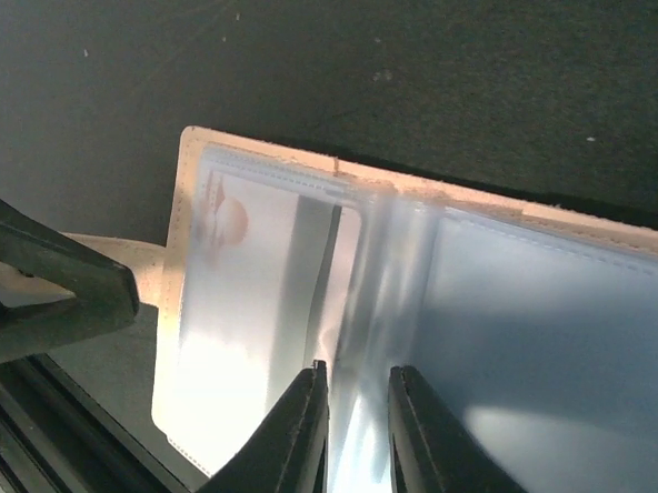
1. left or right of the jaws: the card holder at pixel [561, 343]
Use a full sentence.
For alignment with the card holder at pixel [561, 343], the direction of travel is right.
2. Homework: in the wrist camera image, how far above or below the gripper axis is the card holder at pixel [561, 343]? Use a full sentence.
The vertical component of the card holder at pixel [561, 343]'s offset from the gripper axis, in the wrist image, is 1.9 cm up.
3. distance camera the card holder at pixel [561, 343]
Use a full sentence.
In this image, the depth of the card holder at pixel [561, 343] is roughly 8.1 cm.
